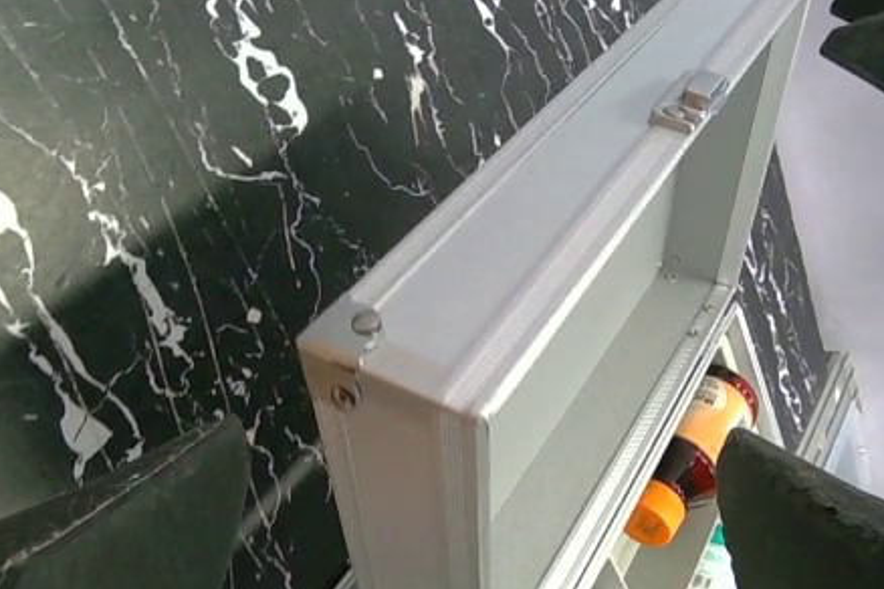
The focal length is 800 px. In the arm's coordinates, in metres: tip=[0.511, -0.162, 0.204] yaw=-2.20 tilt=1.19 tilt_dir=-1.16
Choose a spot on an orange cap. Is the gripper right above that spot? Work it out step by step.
Orange cap: at (658, 513)
Spot straight below the gripper: (455, 437)
Error right in the image ≈ 0.210 m
Error up in the image ≈ -0.047 m
Image right, in the arm's axes = (cos(yaw), sin(yaw)) = (cos(-2.20), sin(-2.20)) = (-0.589, -0.808)
Image up, in the arm's axes = (-sin(yaw), cos(yaw)) = (0.808, -0.589)
Move = error right × image right + error up × image up = 0.210 × (-0.589, -0.808) + (-0.047) × (0.808, -0.589) = (-0.162, -0.142) m
Goal = tip + move = (0.511, -0.162) + (-0.162, -0.142) = (0.349, -0.304) m
Length of the move = √((-0.162)² + (-0.142)²) = 0.215 m
Lined up (within 0.02 m)? 0.215 ≥ 0.02, so no
